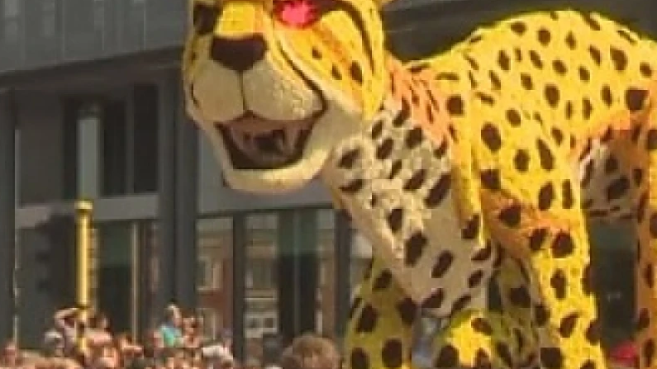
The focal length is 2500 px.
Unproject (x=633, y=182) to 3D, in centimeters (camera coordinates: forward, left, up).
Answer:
(1515, -184, 1)

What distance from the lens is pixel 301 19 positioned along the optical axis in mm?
12179

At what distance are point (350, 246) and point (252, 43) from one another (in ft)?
81.4

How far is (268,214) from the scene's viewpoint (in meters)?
39.1

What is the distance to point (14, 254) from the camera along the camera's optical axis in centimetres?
4343

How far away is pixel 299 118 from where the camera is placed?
477 inches

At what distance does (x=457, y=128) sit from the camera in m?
13.4

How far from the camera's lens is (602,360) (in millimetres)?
14249

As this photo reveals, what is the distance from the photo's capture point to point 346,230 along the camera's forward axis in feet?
121

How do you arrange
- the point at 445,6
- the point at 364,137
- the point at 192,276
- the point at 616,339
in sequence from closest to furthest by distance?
the point at 364,137 → the point at 616,339 → the point at 445,6 → the point at 192,276

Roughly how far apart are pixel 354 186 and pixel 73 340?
1472 cm

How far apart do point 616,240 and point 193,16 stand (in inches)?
332

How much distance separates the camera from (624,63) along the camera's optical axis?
1490 cm

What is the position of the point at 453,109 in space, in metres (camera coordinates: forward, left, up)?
(13.43, -0.67, 0.40)

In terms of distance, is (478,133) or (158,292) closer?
(478,133)

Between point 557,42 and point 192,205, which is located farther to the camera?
point 192,205

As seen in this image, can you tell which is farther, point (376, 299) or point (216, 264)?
point (216, 264)

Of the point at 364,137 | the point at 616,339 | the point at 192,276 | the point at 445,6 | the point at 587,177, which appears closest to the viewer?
the point at 364,137

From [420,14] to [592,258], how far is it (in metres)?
19.1

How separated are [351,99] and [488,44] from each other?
6.74 feet

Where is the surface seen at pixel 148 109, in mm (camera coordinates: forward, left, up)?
(42108, 3036, 1268)

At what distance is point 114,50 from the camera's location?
39.0 metres

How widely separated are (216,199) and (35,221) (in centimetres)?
508
